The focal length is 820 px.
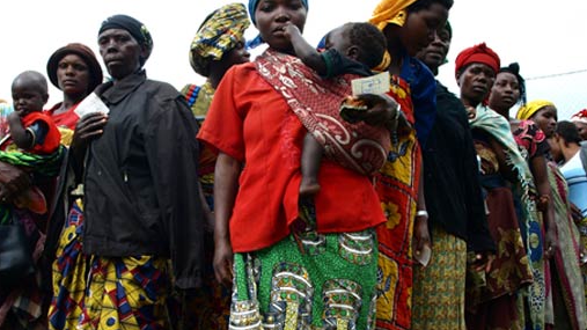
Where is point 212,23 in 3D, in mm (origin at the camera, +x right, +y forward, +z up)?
(-503, 5060, 877)

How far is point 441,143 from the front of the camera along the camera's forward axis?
14.4ft

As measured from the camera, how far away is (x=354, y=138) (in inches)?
129

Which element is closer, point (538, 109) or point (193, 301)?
point (193, 301)

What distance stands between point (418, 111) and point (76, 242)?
185cm

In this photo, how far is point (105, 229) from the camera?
3915 mm

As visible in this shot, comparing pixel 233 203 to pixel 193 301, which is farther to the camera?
pixel 193 301

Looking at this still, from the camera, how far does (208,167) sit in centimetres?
460

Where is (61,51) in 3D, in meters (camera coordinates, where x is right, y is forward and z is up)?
(-1.52, 5.35, 0.75)

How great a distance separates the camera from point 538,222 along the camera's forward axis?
612cm

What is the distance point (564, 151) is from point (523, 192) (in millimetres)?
2770

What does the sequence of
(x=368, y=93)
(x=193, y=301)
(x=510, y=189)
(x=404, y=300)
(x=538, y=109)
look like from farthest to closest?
1. (x=538, y=109)
2. (x=510, y=189)
3. (x=193, y=301)
4. (x=404, y=300)
5. (x=368, y=93)

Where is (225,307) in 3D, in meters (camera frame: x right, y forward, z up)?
(-0.36, 4.35, -0.76)

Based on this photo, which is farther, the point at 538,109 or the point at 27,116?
the point at 538,109

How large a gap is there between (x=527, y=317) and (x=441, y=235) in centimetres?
190

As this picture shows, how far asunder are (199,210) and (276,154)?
86 cm

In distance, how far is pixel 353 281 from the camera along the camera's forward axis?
319 cm

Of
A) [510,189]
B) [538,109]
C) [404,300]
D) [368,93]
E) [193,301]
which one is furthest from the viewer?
[538,109]

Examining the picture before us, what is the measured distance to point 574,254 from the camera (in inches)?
272

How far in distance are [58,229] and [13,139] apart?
58 cm

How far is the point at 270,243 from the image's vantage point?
3158mm

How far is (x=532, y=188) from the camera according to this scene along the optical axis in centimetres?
613

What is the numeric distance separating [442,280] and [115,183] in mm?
1696
